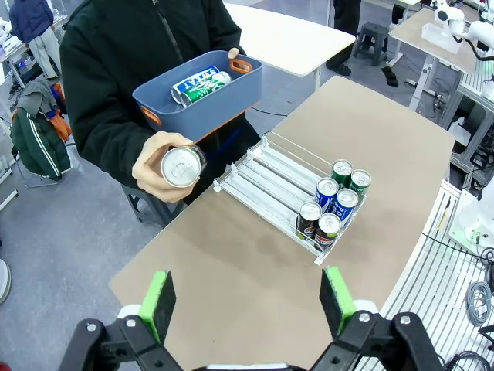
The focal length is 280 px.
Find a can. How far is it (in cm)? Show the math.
Position in the image: (309, 214)
Endpoints: (298, 217), (316, 224)
Size in pixels = √((316 − 298)² + (224 − 217)²) = 19 px
Real size ≈ 4.5 cm
Depth = focal length × real size / size in pixels = 280 × 4.5 / 19 = 66.3 cm
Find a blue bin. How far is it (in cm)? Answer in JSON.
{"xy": [199, 119], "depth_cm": 55.5}
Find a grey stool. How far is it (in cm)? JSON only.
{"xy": [371, 31], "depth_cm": 256.5}
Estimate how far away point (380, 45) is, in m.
2.554
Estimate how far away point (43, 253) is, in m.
1.660
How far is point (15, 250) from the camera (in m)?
1.672
